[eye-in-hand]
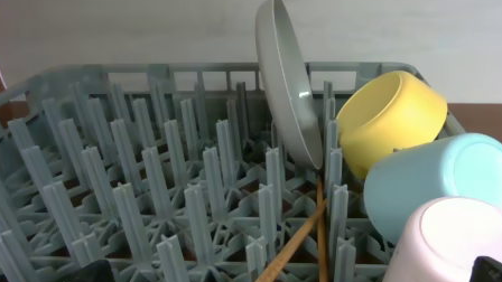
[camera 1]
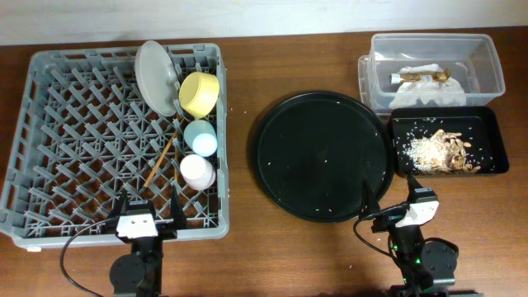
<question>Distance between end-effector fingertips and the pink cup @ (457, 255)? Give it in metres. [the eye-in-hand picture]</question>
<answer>0.095</answer>
